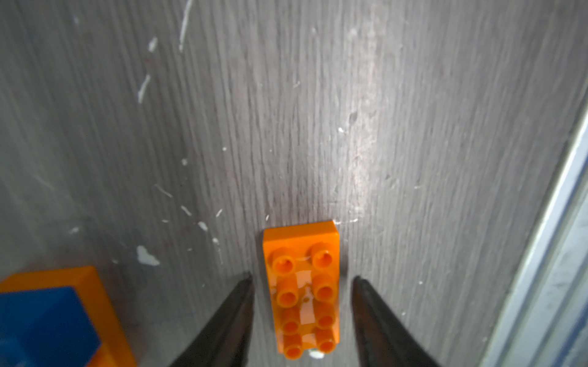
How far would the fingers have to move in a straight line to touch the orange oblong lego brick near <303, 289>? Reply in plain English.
Estimated at 0.7 cm.
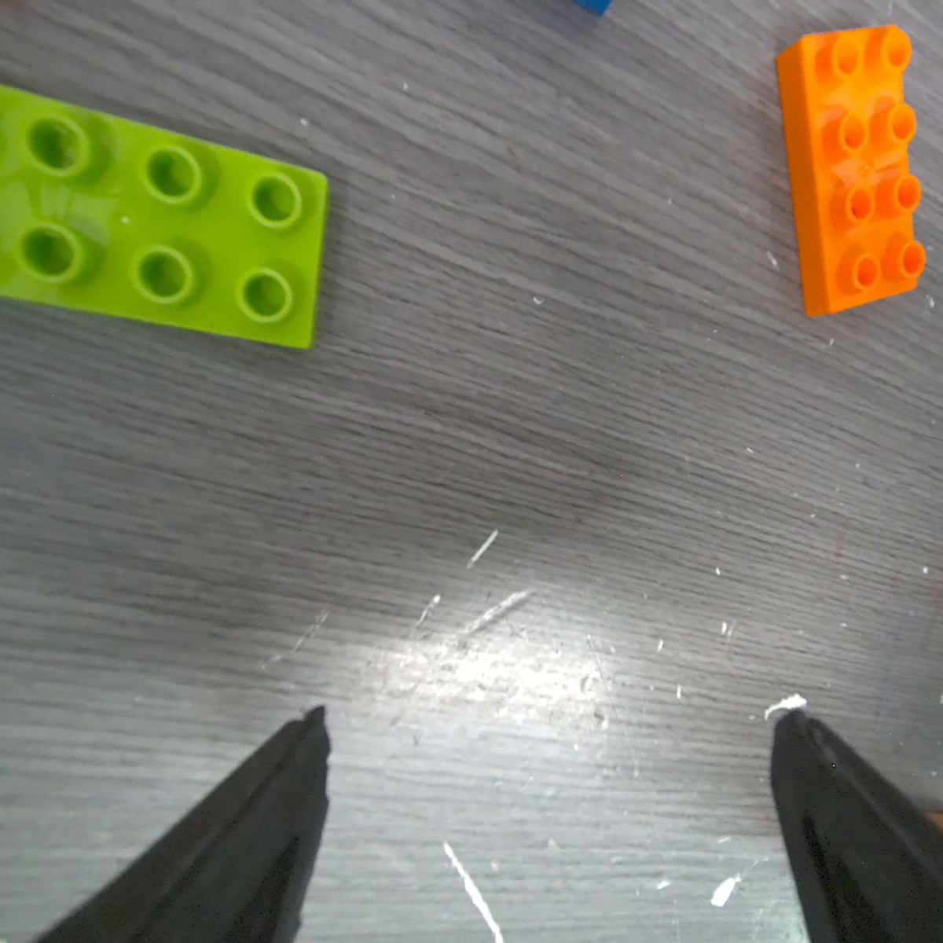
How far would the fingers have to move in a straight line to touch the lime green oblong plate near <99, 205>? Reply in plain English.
Estimated at 11.7 cm.
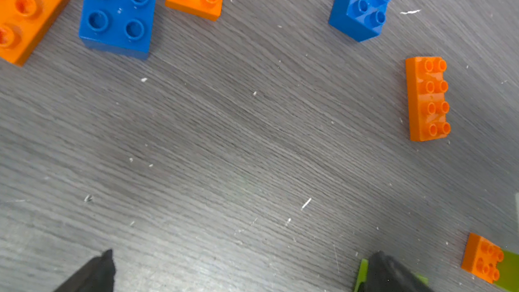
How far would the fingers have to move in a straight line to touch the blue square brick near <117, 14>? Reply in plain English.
Estimated at 11.9 cm.
